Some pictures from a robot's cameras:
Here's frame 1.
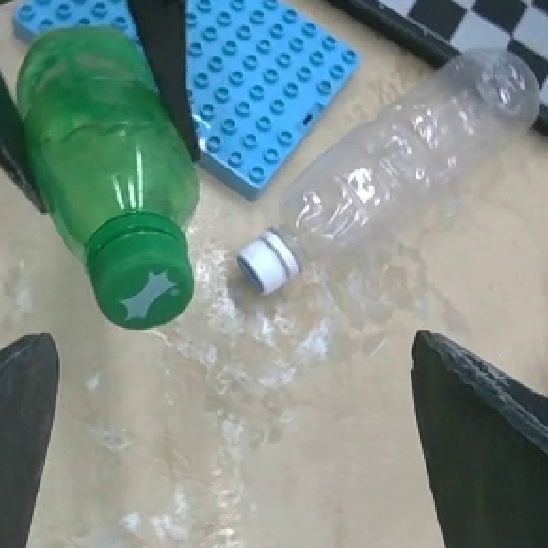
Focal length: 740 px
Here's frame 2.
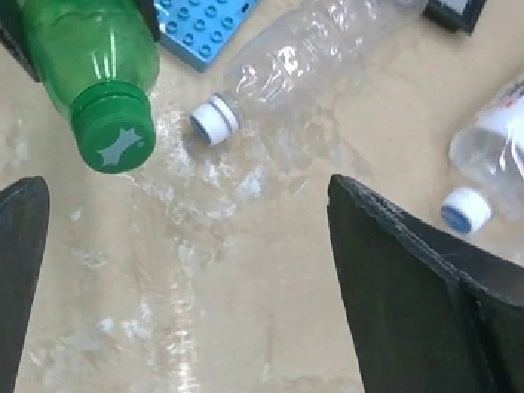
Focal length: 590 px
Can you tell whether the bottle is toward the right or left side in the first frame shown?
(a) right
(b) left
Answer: (b) left
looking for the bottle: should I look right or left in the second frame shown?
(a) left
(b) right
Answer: (a) left
